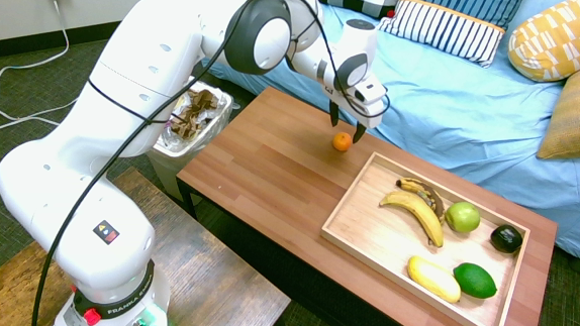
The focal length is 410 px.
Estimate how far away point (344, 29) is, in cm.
92.5
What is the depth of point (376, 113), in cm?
99.9
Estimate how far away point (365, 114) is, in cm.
101.8
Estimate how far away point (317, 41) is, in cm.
69.9
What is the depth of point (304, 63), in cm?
92.5
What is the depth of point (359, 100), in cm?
100.0
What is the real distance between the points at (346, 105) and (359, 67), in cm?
20.5
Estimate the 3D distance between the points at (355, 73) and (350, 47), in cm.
5.7
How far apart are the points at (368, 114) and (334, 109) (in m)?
0.16
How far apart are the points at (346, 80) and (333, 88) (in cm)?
3.6
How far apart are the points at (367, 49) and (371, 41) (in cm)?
2.0
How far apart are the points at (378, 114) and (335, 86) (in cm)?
17.7
